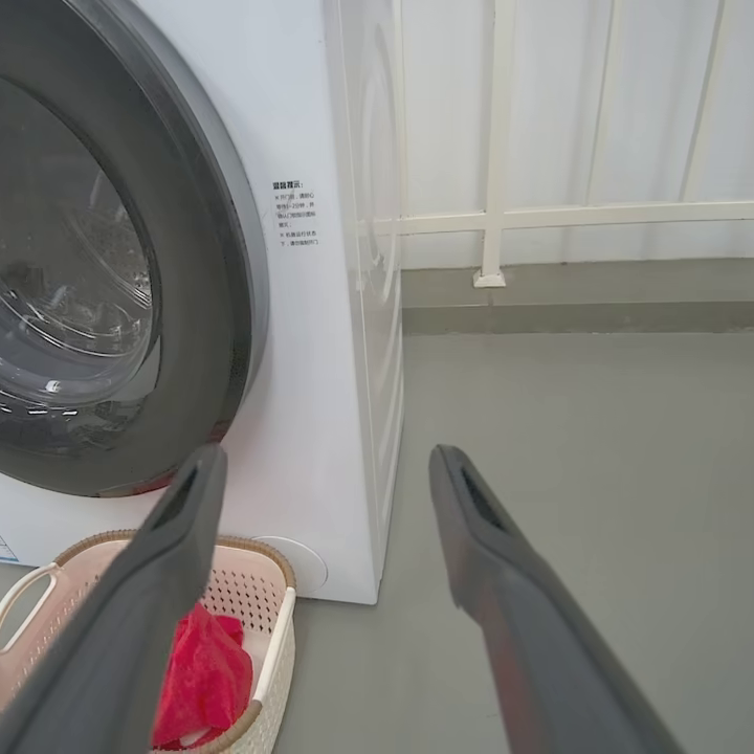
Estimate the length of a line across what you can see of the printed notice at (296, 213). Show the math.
Physical size ≈ 4.5 cm
Edge pixels: (293, 180), (299, 246)
Size in the image = √((299 − 293)² + (246 − 180)²) = 66 px
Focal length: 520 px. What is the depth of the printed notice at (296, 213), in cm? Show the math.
Distance = focal length × physical size ÷ size in the image = 520 × 4.5 ÷ 66 = 35.5 cm
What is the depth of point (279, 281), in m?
0.394
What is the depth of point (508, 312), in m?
1.126
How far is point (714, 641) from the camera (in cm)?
51.0
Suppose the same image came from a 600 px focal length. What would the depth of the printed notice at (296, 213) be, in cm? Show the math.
Distance = focal length × physical size ÷ size in the image = 600 × 4.5 ÷ 66 = 40.9 cm
